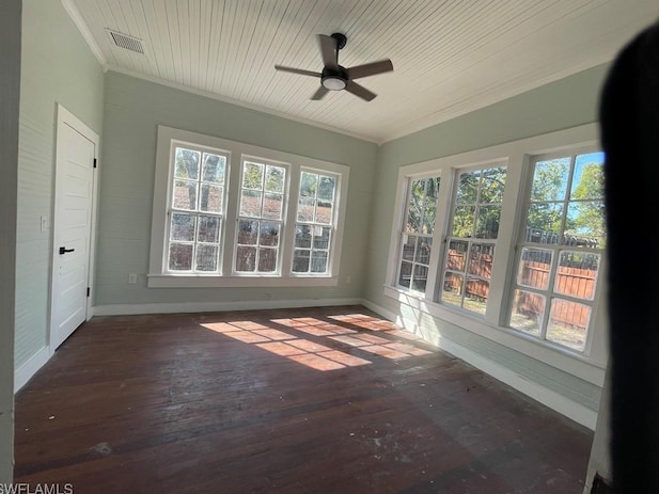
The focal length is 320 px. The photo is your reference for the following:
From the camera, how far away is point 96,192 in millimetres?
3450

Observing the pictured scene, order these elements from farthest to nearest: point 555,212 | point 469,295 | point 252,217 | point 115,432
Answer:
1. point 252,217
2. point 469,295
3. point 555,212
4. point 115,432

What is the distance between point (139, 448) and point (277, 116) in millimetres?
3911

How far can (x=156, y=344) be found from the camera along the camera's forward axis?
3.07 m

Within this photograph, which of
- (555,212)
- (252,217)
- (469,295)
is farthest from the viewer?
(252,217)

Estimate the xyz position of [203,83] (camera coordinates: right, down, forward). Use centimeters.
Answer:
(-146, -189, 371)

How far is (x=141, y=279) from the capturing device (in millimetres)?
3856

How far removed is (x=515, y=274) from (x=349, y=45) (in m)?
2.53

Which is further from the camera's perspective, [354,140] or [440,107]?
[354,140]

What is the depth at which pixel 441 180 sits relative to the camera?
3.78 metres

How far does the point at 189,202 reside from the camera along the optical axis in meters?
4.01

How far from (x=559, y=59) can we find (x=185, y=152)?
390cm

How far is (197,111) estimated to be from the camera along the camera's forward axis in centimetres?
392

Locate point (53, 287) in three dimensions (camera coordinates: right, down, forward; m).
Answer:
(-2.24, 0.33, 2.61)

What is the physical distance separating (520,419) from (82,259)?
13.7 ft

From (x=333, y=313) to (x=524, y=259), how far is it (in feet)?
8.67

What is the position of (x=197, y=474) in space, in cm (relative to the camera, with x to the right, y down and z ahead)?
(-67, 115, 161)

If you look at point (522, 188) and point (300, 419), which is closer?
point (300, 419)

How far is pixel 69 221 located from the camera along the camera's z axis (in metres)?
2.84

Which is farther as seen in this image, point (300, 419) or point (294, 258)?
point (294, 258)

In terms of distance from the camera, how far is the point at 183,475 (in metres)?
1.60

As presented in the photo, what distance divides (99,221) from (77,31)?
182 cm

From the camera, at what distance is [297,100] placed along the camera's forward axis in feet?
12.9
